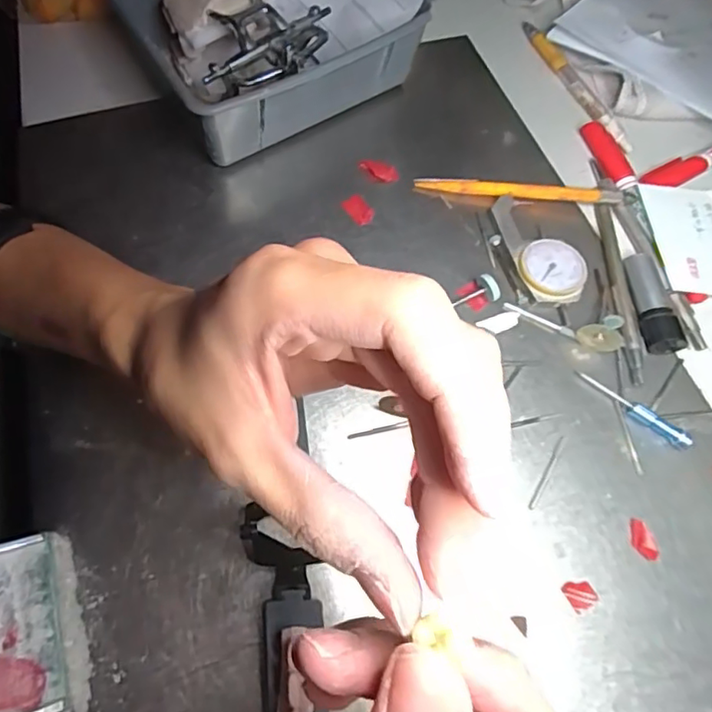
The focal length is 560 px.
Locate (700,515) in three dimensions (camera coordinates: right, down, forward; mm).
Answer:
(164, 73, 327)

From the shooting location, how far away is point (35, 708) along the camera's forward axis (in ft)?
0.818

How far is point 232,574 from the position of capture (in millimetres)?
285

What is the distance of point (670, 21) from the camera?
43.9 centimetres

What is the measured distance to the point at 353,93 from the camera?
14.97 inches

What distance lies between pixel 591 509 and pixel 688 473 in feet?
0.185

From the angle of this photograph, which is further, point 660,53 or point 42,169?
point 660,53

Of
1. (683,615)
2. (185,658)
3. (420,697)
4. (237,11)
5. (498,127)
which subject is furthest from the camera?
(498,127)

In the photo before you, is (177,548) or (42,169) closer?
(177,548)

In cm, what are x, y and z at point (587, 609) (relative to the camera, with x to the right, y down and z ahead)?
(10.1, 11.1, 30.1)

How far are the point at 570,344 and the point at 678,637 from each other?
142 mm

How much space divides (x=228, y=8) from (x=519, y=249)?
25.0 centimetres

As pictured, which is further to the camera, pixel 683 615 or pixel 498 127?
pixel 498 127

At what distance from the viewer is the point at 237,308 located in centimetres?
13.8

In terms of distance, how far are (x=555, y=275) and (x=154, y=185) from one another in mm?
270

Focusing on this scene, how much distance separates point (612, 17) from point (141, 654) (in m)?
0.526

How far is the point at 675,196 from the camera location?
15.38 inches

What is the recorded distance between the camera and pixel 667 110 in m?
0.418

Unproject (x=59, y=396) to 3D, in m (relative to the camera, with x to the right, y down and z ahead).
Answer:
(-0.172, 0.023, 0.305)

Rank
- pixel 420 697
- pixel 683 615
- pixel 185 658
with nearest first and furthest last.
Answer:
1. pixel 420 697
2. pixel 185 658
3. pixel 683 615

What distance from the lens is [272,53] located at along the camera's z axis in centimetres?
33.4

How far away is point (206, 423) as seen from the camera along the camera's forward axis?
0.153 m

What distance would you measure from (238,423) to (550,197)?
30.8cm
